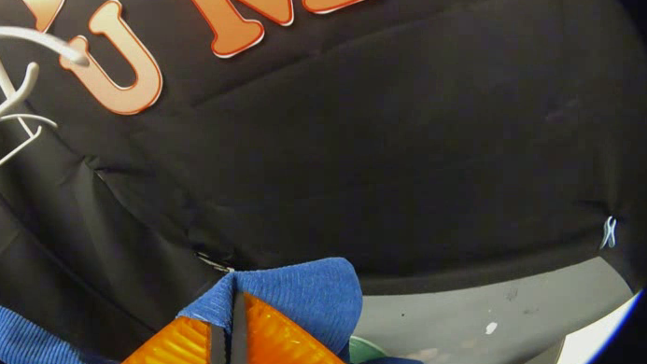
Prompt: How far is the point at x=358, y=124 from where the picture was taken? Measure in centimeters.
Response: 66.1 cm

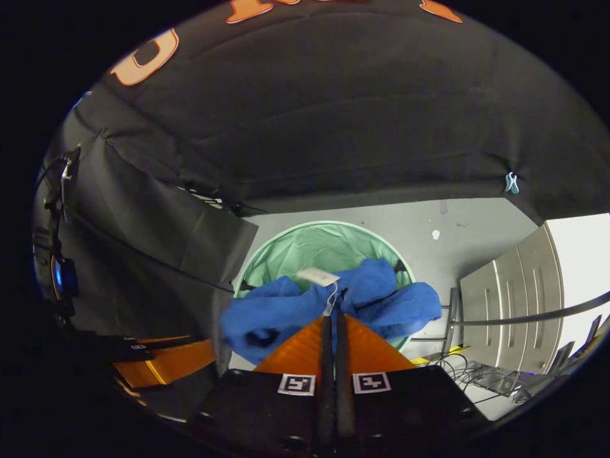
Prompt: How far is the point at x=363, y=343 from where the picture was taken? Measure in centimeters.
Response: 10.0 cm

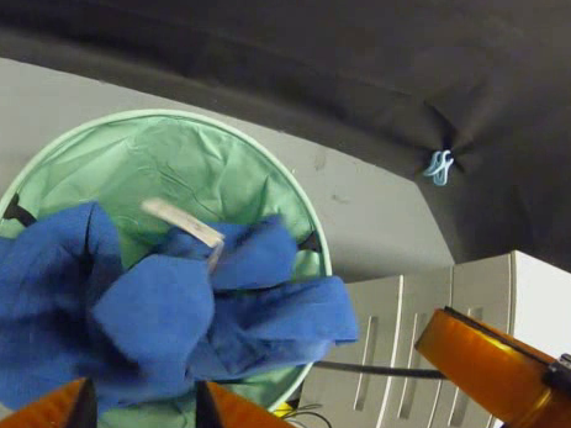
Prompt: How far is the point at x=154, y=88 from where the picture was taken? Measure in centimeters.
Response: 86.5 cm

